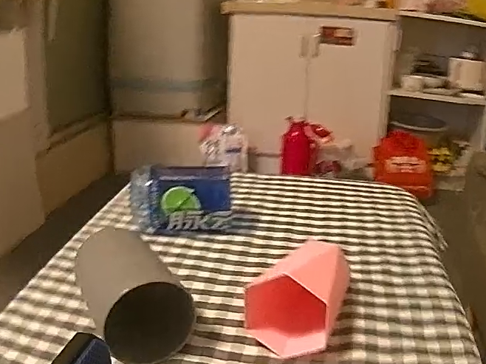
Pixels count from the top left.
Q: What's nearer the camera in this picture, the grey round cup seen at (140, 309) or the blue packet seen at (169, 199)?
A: The grey round cup, by the look of it.
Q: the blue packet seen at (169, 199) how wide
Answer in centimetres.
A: I'd estimate 7.0 cm.
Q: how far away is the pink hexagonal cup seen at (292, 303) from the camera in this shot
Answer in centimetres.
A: About 32.9 cm from the camera.
